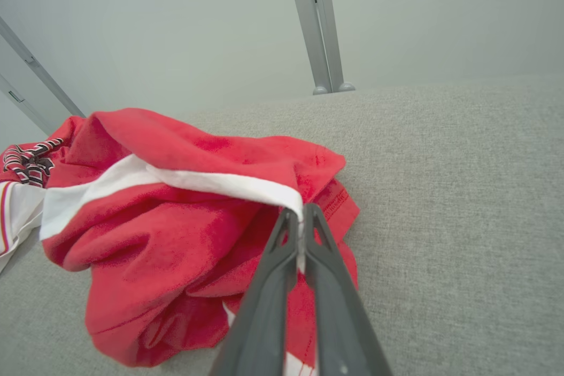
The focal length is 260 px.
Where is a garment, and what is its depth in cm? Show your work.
Location: (166, 196)
Edges: (195, 348), (202, 131)
Span in pixels = sqrt((202 - 195)**2 + (348 - 131)**2) = 217 px
Real span ~ 13.0 cm
Distance = focal length * real span / span in pixels = 260 * 13.0 / 217 = 15.6 cm
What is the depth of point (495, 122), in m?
0.217
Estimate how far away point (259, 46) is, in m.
0.629
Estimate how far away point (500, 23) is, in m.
0.453
